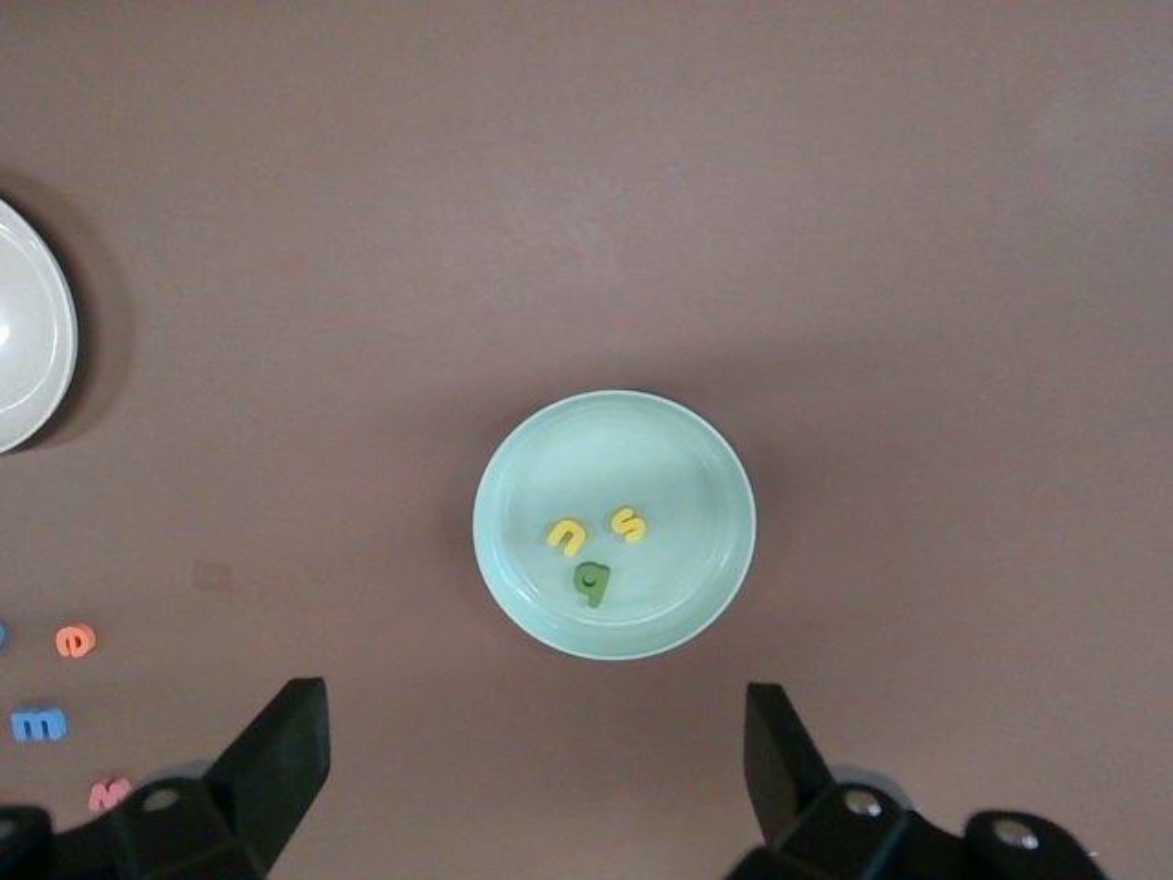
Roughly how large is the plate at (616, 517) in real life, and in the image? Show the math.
Real size ≈ 19.8 cm
Edge pixels: (473, 525), (754, 525)
Size in pixels = 754 − 473 = 281 px
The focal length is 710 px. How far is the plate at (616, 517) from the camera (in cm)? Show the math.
Distance from the camera = focal length × real size / size in pixels = 710 × 19.8 / 281 = 50.0 cm
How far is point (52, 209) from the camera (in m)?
0.493
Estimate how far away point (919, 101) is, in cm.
46.7
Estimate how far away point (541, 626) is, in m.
0.522
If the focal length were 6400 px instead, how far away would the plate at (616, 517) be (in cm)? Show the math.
Distance from the camera = focal length × real size / size in pixels = 6400 × 19.8 / 281 = 451.0 cm
